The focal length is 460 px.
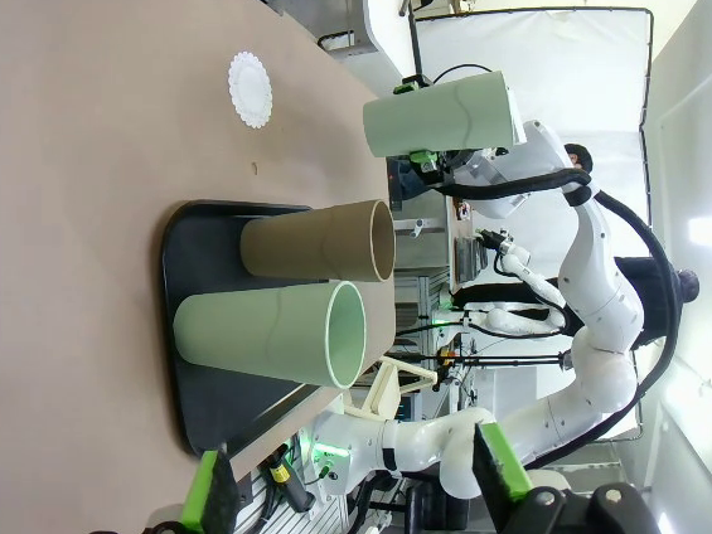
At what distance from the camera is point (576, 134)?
282.7 centimetres

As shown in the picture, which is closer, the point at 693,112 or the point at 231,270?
the point at 231,270

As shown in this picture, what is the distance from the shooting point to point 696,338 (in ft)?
9.338

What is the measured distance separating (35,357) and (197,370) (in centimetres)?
18.3

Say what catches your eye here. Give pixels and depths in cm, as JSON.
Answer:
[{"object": "coaster", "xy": [250, 87], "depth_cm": 51.6}]

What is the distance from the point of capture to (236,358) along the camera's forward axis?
13.55 inches

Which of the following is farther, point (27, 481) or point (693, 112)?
point (693, 112)

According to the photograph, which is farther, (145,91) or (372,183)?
(372,183)

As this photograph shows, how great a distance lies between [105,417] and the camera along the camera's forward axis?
29.7 cm

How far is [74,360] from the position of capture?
0.274 metres

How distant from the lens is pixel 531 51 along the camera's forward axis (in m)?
2.542

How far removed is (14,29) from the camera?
206 millimetres

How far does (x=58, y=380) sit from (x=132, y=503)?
0.130m

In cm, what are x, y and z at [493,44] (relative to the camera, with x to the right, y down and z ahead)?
(86.8, -141.1, 257.6)

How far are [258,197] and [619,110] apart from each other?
3013 millimetres

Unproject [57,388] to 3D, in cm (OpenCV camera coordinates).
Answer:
(-20.2, 8.1, 25.6)

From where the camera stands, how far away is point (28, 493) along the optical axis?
21.6 centimetres

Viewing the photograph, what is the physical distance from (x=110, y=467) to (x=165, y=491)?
0.251ft
